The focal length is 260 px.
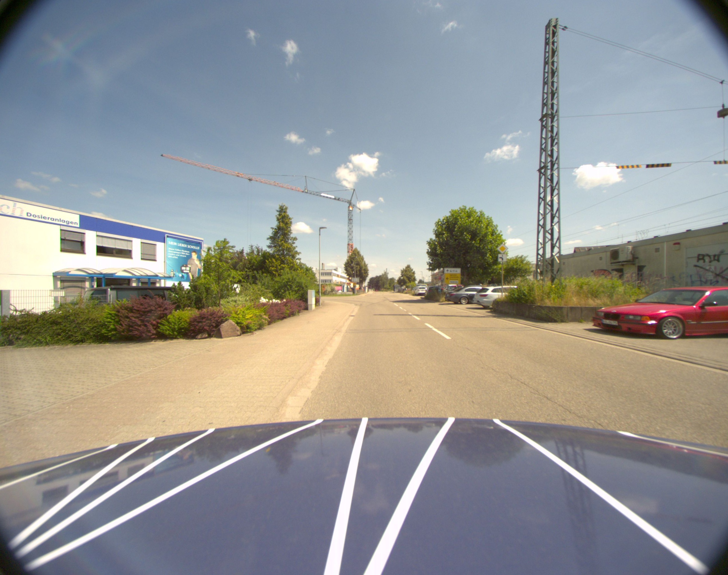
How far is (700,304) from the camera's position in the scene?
21.5 ft

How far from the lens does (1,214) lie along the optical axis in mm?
12567

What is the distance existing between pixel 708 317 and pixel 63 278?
27094 mm

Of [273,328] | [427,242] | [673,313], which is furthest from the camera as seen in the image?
[427,242]

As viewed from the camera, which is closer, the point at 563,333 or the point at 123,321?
the point at 123,321

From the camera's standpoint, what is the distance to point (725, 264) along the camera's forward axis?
9381mm

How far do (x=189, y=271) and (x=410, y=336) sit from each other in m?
21.6

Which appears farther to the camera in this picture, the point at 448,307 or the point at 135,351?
the point at 448,307

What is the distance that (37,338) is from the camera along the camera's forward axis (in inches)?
298

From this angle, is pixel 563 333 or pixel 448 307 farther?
pixel 448 307

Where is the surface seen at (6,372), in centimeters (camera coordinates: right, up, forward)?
(-780, -179, 556)

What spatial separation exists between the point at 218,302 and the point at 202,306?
1624mm

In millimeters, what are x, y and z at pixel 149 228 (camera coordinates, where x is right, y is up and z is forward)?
(-16003, 4532, 18929)

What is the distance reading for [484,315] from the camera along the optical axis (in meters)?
13.7

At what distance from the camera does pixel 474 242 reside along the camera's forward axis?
24.5 meters

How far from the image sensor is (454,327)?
405 inches

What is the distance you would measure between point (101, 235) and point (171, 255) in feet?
14.7

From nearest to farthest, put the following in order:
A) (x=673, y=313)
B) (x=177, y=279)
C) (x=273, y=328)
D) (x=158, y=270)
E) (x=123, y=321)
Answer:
(x=673, y=313) < (x=123, y=321) < (x=273, y=328) < (x=158, y=270) < (x=177, y=279)

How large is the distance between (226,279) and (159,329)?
4.66m

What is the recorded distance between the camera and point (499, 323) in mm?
11005

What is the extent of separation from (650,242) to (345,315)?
50.3ft

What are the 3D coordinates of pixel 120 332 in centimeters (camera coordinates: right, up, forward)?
(-726, -125, 756)

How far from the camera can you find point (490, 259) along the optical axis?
2255 cm
